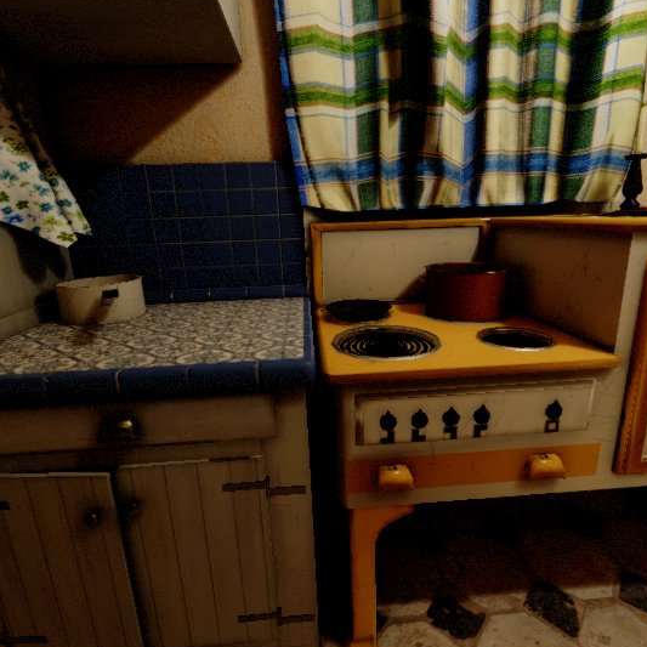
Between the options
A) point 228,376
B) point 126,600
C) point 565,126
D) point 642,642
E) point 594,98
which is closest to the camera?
point 228,376

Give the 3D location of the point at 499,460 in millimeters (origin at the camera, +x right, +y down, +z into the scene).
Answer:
(399, 309, 878)

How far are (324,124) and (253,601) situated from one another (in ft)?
4.22

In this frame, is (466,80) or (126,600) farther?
(466,80)

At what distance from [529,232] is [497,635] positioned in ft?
3.58

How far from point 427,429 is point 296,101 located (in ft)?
3.28

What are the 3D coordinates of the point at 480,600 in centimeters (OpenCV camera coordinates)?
(45, 79, 112)

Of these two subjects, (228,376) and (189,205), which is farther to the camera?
(189,205)

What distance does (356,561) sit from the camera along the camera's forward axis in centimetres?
94

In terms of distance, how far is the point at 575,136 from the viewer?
1230mm

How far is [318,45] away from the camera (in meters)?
1.12

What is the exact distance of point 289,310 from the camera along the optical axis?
3.82 feet

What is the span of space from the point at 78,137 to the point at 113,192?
0.64ft

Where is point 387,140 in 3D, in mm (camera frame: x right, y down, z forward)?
(211, -599, 1248)

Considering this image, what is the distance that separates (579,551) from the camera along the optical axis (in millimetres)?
1261

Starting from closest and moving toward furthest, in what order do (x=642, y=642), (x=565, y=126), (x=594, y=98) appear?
1. (x=642, y=642)
2. (x=594, y=98)
3. (x=565, y=126)

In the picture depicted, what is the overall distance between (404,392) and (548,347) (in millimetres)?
351

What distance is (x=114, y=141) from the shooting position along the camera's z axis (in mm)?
1236

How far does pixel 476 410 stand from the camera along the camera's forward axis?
820 mm

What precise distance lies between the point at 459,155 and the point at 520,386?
0.81 metres

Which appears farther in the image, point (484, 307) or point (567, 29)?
point (567, 29)

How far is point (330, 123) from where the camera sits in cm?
119

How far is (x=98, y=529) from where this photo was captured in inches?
32.1
